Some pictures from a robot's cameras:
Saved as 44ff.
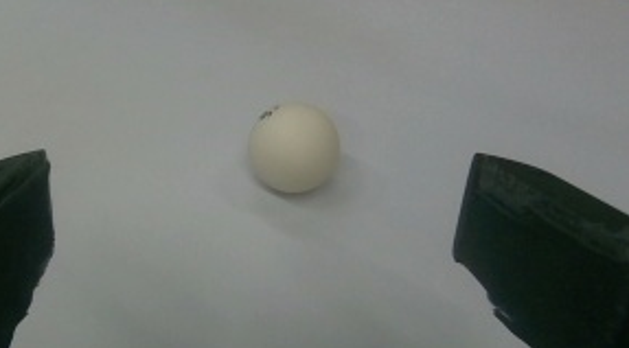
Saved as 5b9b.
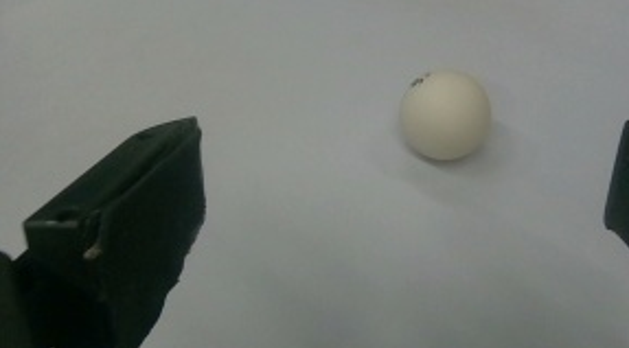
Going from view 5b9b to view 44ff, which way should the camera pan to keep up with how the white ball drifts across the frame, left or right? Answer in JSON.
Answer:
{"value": "left"}
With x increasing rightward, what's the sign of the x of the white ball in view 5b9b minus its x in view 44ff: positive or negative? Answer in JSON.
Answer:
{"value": "positive"}
